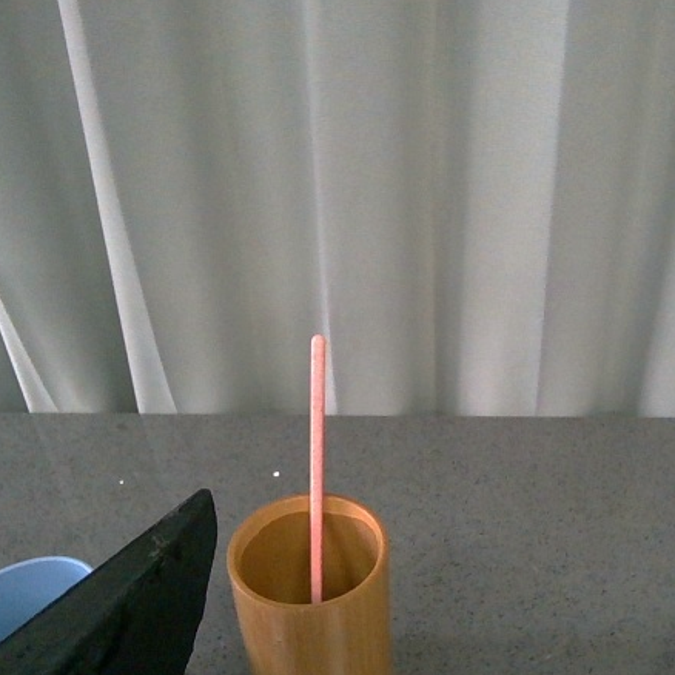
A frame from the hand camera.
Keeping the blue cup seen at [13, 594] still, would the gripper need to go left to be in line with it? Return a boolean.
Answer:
true
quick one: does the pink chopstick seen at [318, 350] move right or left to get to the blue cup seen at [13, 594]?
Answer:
left
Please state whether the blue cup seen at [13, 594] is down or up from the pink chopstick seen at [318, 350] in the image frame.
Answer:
down
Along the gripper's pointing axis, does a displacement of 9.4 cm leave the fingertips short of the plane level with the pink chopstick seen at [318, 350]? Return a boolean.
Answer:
true
